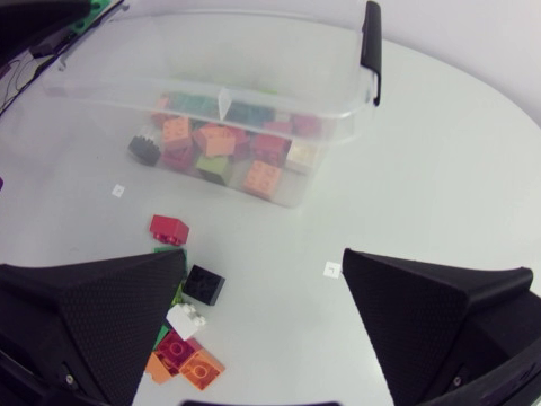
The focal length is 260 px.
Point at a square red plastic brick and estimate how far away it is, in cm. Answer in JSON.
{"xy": [168, 229], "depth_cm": 24.3}
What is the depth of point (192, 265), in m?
0.258
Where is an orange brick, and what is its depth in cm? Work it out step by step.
Pixel: (263, 175)
Edge pixels: (248, 174), (277, 185)
Apparent size = sqrt((277 - 248)**2 + (185 - 174)**2) = 31 px
Real size ~ 2.7 cm
Depth = focal length * real size / apparent size = 260 * 2.7 / 31 = 22.6 cm
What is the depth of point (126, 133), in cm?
23.0
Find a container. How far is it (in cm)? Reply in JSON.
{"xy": [198, 114], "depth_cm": 12.8}
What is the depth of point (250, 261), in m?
0.257
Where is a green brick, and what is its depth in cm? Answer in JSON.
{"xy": [213, 167], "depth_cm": 23.7}
